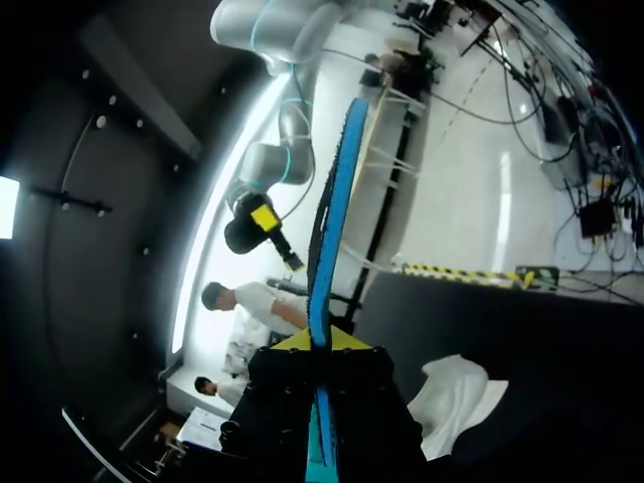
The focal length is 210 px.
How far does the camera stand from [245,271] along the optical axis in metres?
2.961

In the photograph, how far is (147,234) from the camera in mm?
2315

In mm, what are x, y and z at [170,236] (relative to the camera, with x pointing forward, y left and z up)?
(2659, 2338, 149)

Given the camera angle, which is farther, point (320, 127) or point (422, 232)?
point (320, 127)

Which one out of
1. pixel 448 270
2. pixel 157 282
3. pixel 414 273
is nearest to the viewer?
pixel 448 270

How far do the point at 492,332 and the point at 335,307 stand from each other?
290.4 cm

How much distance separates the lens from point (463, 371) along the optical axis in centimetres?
17.0

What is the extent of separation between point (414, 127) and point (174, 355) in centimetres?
585.1

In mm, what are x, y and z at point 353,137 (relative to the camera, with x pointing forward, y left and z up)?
(82, -13, 47)

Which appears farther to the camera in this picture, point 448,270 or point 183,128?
point 183,128

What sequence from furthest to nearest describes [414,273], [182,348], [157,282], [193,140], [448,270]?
[182,348] → [157,282] → [193,140] → [414,273] → [448,270]

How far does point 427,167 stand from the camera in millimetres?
2309

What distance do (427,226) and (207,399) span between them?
3.877 m

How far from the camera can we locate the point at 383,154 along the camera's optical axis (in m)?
2.787

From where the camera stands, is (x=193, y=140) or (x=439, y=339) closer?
(x=439, y=339)

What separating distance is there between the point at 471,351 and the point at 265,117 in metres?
3.960

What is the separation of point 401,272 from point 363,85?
11.233ft

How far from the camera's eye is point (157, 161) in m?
2.027

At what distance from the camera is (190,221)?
8.890 feet

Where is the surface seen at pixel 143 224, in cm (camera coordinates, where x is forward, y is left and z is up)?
(218.0, 251.1, 30.5)

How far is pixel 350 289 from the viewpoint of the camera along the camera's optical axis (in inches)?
119.63

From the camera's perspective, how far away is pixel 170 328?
2433 mm

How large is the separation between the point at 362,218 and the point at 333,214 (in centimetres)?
315.4
